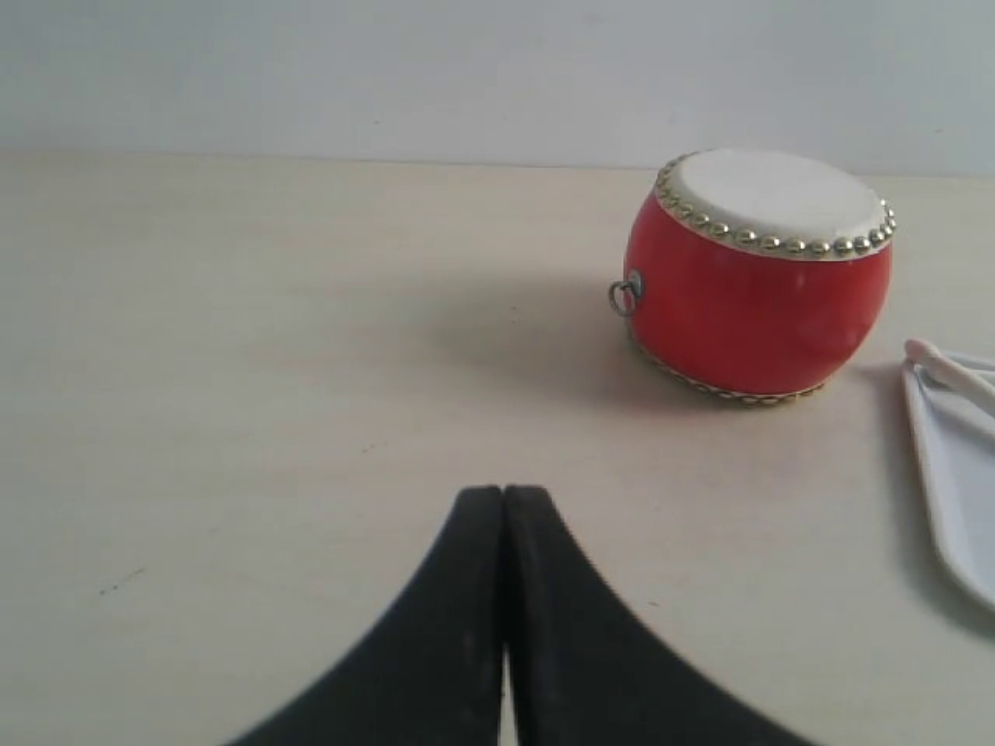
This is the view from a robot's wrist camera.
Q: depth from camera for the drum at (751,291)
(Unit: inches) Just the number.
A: 14.7
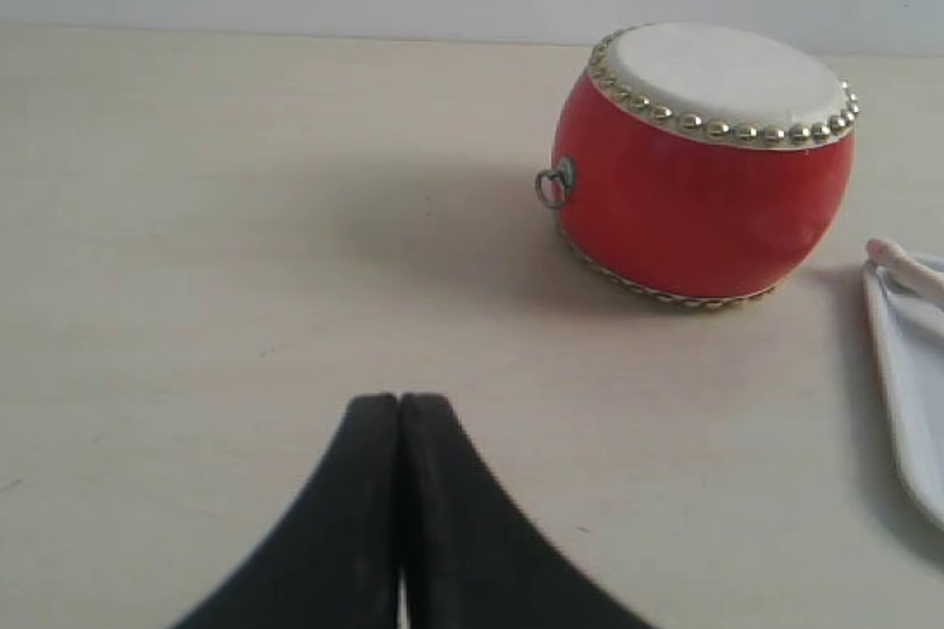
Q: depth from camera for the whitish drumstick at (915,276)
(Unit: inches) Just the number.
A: 16.6
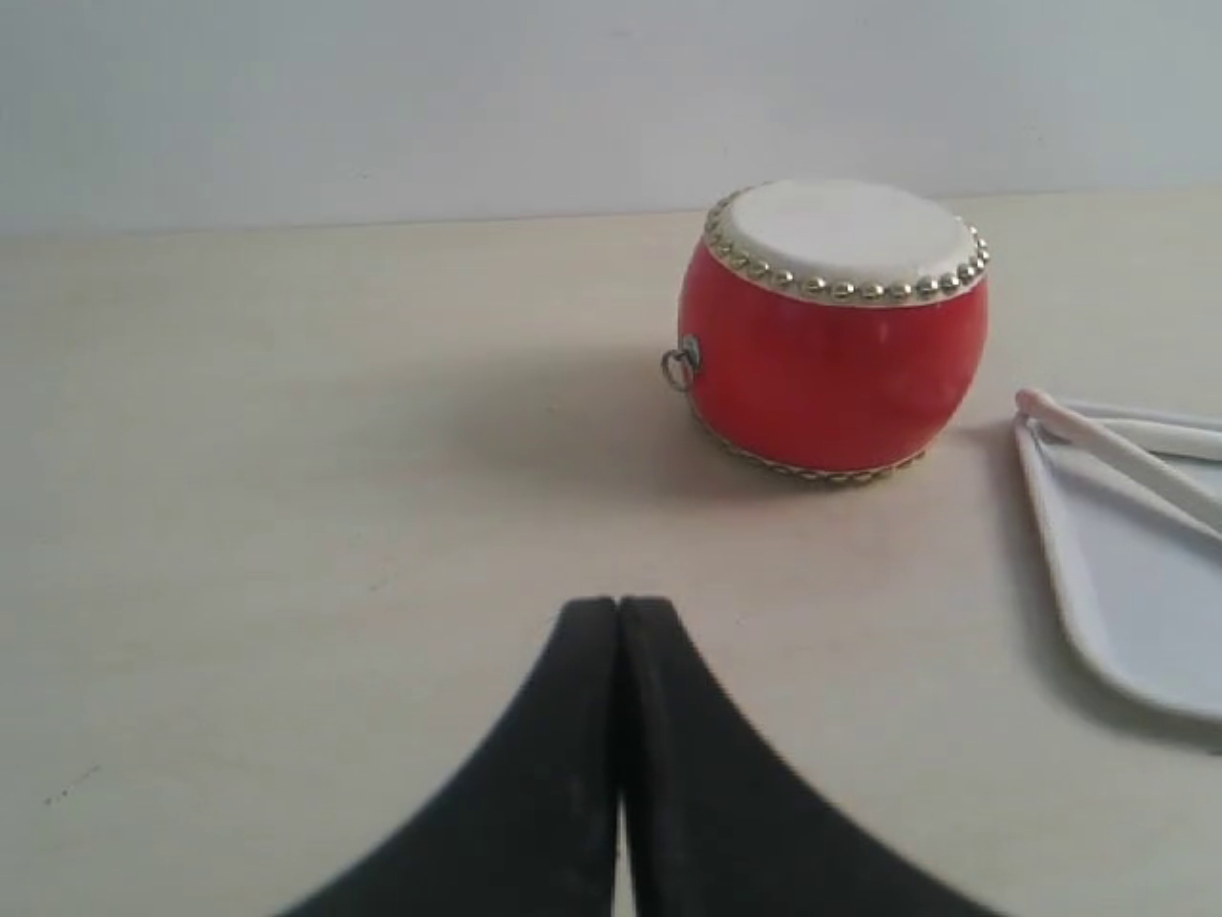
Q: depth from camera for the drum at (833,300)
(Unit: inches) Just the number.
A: 14.6
